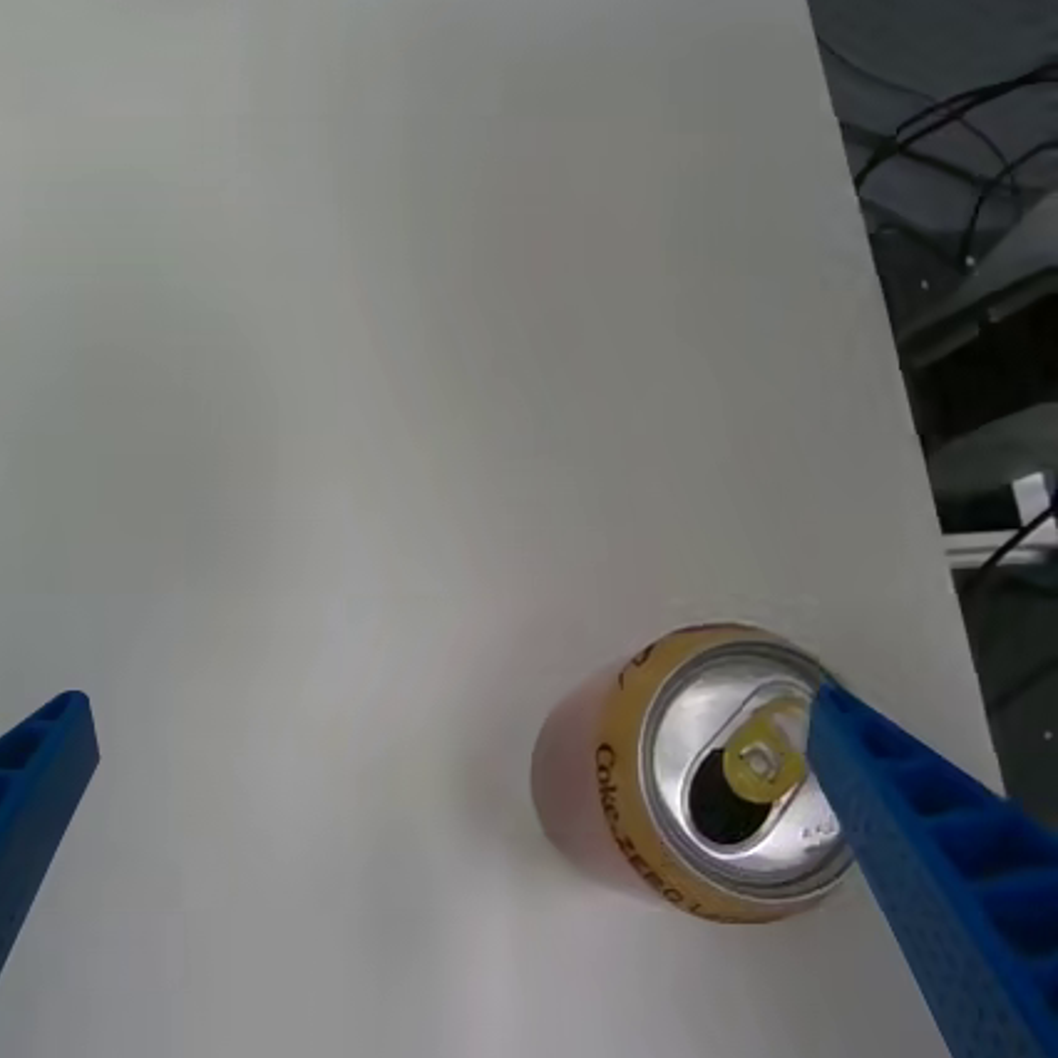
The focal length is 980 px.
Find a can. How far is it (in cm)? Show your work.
Position in the image: (704, 773)
Endpoints: (667, 636), (702, 914)
Size in the image = sqrt((702 - 667)^2 + (914 - 636)^2) = 280 px
Physical size: about 5.9 cm
Distance = focal length * physical size / size in the image = 980 * 5.9 / 280 = 20.6 cm
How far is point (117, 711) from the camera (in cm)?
32.4
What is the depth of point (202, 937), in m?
0.30
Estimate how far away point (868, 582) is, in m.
0.36
